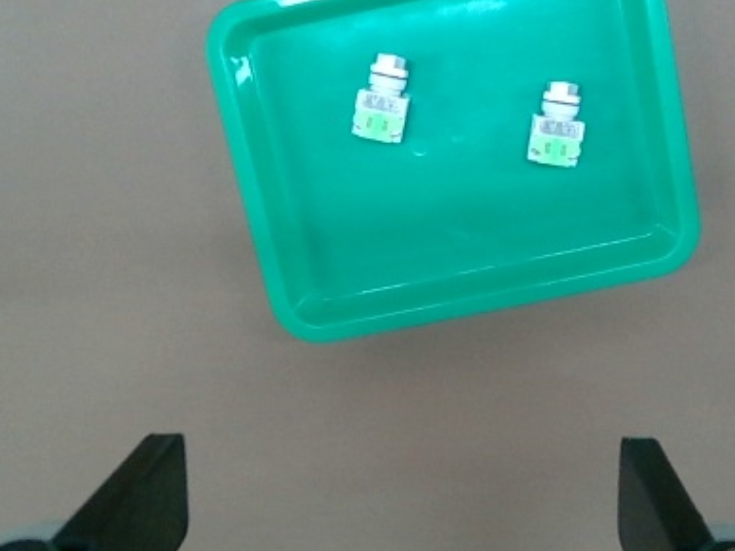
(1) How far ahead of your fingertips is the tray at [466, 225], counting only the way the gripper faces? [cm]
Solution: Still 41.8 centimetres.
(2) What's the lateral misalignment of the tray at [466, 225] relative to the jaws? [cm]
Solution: That's 2.1 centimetres right.
